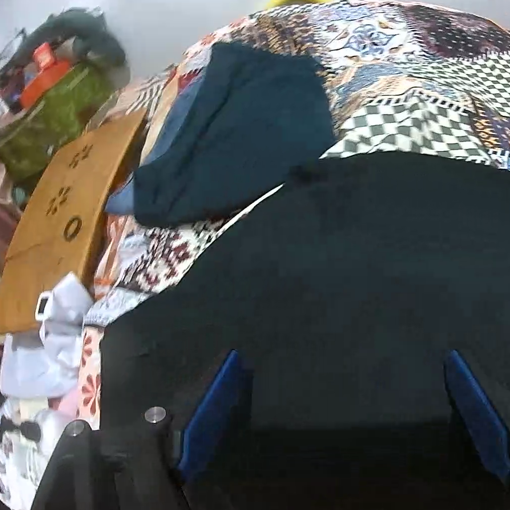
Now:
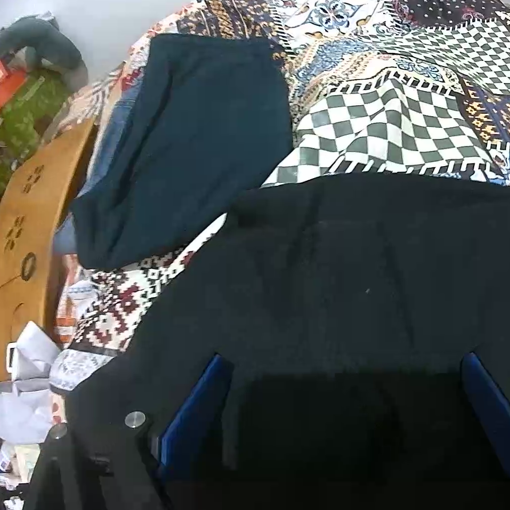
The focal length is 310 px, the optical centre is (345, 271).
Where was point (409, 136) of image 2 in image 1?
[427, 139]
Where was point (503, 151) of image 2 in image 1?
[502, 156]
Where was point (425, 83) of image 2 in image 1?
[443, 101]
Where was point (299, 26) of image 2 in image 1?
[340, 49]
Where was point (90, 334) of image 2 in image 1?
[139, 277]
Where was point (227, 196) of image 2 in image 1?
[280, 174]
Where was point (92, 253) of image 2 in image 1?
[153, 210]
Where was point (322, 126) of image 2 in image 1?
[361, 127]
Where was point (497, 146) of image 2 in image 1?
[497, 153]
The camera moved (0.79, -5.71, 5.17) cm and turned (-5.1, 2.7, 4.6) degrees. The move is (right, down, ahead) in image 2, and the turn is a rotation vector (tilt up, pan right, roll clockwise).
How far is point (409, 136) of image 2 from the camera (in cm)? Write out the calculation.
In image 1: (427, 139)
Lens distortion: too large to triangulate
Depth by eye ≈ 21.5 cm
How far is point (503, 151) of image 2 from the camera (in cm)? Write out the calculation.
In image 1: (502, 156)
Lens distortion: too large to triangulate
Depth by eye ≈ 22.4 cm
